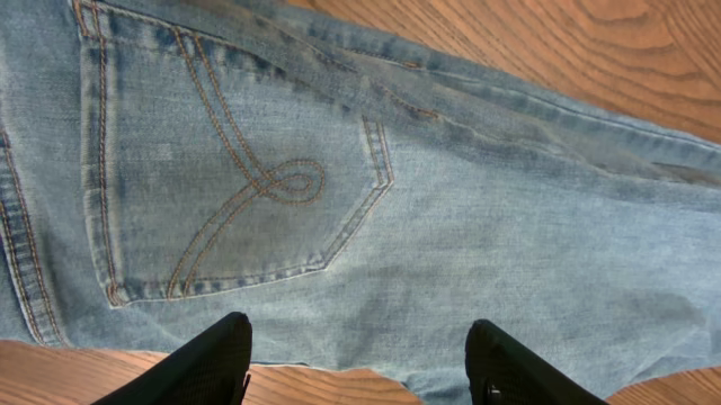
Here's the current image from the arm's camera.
If I crop the image to keep only what lies left of the gripper, will the back pocket still be in the crop?

yes

In the camera's view, which way, left or right, should the back pocket be pushed to move it away from the gripper?

left

